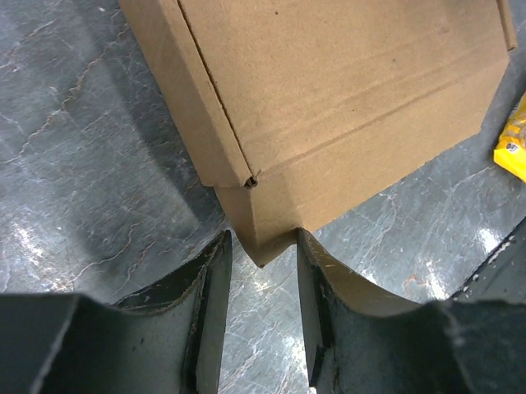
Please report the left/right offset of the yellow packet at column 510, row 149 from the gripper. I need it in cm. Use a full sentence.

I need to move sideways to line up with the yellow packet at column 510, row 149, and the move is 19.9 cm right.

What's the along-axis gap between the gripper tips and the cardboard at column 307, row 103? I need it in cm. Use a full sentence.

To be level with the cardboard at column 307, row 103, the gripper must still advance 2.7 cm.

how far ahead along the gripper direction is the yellow packet at column 510, row 149
I need it in cm. Use a full sentence.

Counting only the direction the gripper points, the yellow packet at column 510, row 149 is ahead of the jaw tips by 11.3 cm.

Quick one: is the cardboard at column 307, row 103 leftward of the tool tip?

No

